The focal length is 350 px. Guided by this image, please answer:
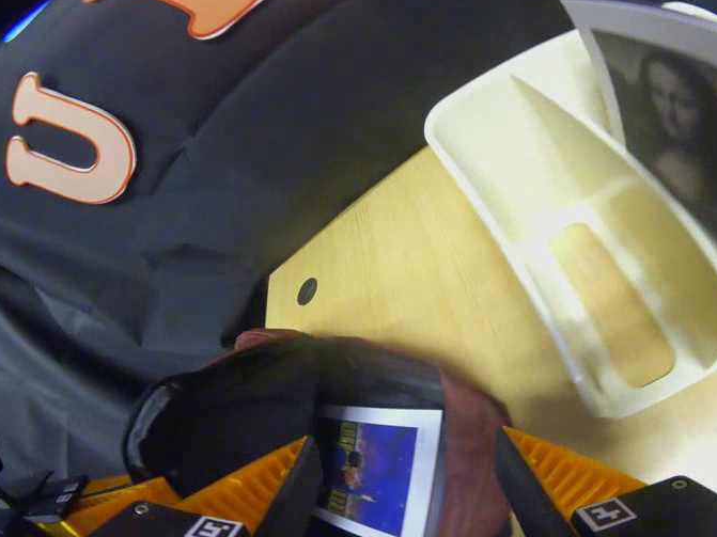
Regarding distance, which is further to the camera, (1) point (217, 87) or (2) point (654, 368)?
(1) point (217, 87)

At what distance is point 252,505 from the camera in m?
0.081

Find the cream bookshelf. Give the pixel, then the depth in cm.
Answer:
[548, 172], 26.1 cm

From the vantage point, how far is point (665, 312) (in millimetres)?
199

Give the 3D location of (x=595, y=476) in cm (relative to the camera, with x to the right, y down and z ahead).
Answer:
(7.8, 7.7, 7.3)

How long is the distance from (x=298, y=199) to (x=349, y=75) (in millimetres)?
265

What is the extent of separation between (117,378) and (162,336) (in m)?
0.234

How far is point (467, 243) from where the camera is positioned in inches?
15.52

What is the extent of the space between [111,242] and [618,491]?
2.442 ft

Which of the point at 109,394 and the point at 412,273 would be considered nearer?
the point at 412,273

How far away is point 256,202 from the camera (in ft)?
1.868

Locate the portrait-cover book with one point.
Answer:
(692,135)

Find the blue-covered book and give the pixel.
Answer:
(377, 476)

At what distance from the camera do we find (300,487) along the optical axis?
10.4 centimetres

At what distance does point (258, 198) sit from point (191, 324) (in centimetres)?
39.0

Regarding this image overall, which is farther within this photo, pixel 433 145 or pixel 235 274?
pixel 235 274

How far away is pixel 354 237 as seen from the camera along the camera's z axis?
0.577 meters

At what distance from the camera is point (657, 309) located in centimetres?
20.5

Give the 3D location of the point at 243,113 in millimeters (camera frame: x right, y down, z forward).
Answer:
(-166, -250, 422)

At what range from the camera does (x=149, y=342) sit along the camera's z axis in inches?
28.53
